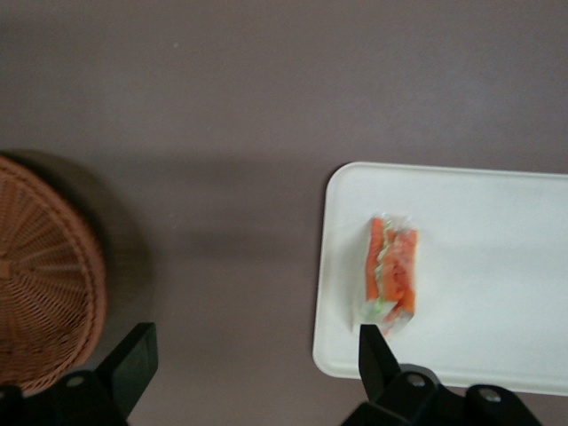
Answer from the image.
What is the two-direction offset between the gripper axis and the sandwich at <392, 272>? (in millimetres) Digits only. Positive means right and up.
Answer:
125, -38
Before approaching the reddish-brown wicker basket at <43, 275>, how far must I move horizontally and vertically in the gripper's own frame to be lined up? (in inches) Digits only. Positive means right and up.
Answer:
-10.9, -2.3
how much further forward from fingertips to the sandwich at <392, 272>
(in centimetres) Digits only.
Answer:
19.5
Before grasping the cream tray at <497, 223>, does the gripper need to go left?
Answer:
no
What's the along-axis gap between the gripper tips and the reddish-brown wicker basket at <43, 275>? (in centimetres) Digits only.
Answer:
24.3
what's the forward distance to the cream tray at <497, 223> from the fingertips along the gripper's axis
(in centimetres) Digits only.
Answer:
21.6
